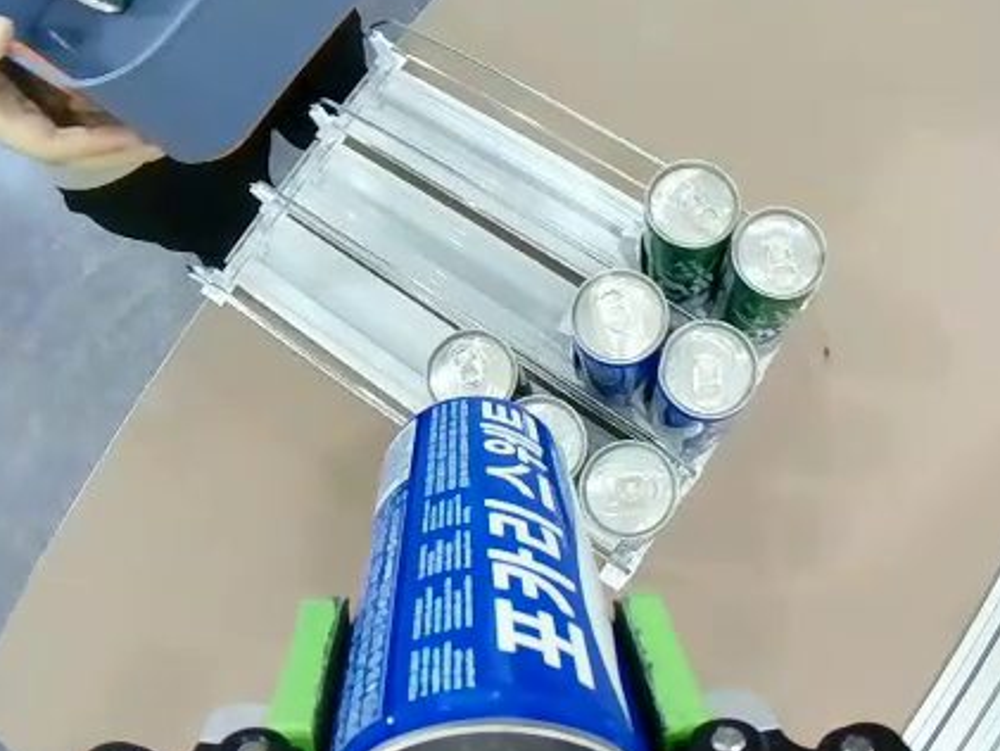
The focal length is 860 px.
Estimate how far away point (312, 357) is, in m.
0.613
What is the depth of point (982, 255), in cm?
55.2
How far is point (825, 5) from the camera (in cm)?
60.9
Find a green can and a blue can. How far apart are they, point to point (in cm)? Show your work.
Green can: at (692, 205), depth ≈ 44.8 cm
Blue can: at (618, 319), depth ≈ 44.0 cm
Difference in the image plane ≈ 7.6 cm
Depth difference = 44.8 − 44.0 = 0.8 cm
Distance = √(difference in the image plane² + depth difference²) = √(7.6² + 0.8²) = 7.6 cm
